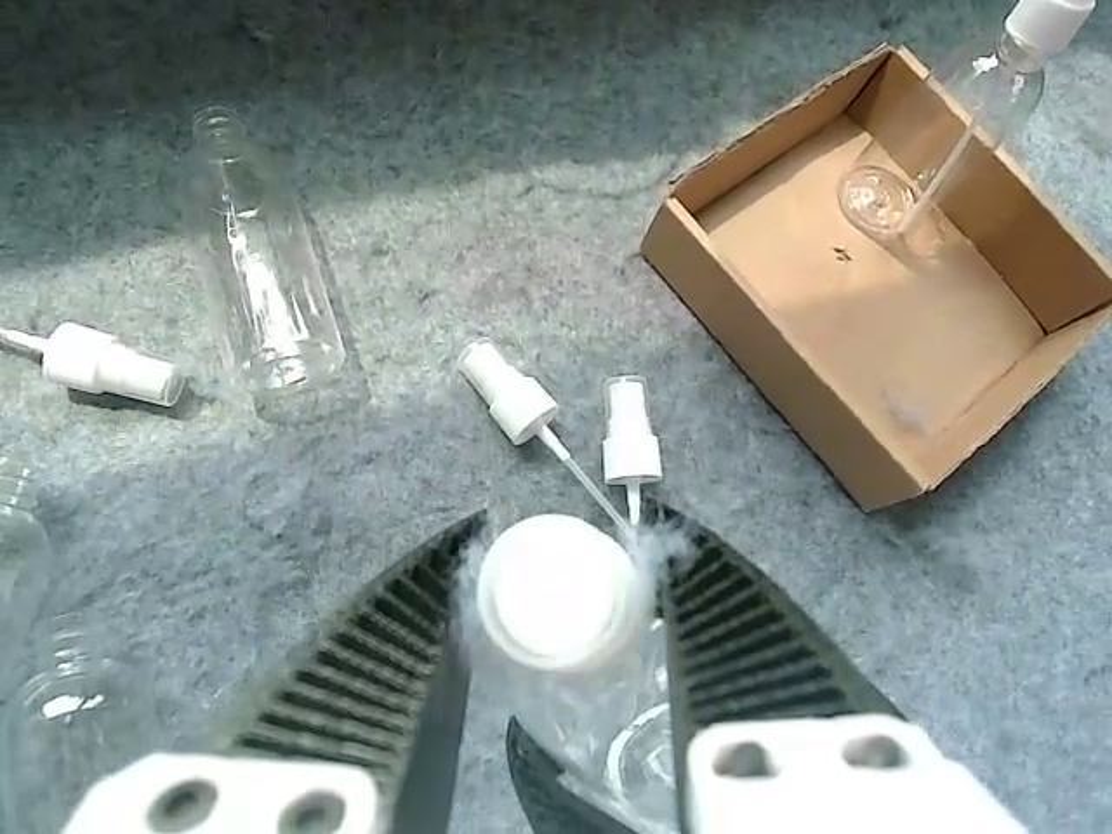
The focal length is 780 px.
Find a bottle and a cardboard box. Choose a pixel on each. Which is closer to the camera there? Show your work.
Bottle: at (994, 79), depth ≈ 30.2 cm
Cardboard box: at (897, 360), depth ≈ 35.7 cm
Comparison: 30.2 < 35.7
Closer: bottle
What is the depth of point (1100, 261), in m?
0.343
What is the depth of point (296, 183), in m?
0.332
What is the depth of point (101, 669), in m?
0.265
